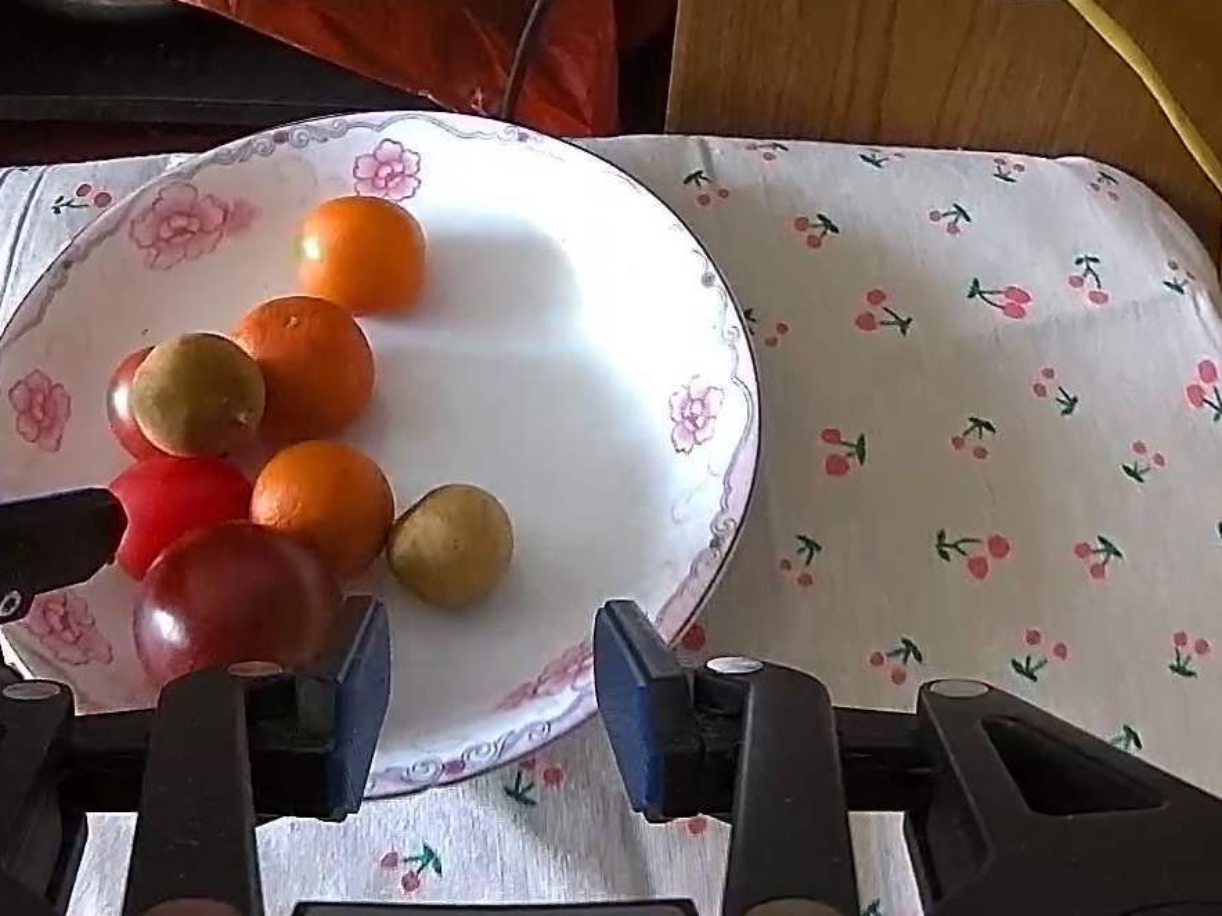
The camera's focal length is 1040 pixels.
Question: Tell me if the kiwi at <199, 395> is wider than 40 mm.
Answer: no

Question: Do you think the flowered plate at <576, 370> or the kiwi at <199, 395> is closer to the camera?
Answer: the kiwi

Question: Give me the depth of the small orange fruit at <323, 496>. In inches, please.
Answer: 8 in

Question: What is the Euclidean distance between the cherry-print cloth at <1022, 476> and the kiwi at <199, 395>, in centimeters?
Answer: 19 cm

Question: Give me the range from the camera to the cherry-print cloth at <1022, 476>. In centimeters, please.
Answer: 23 cm

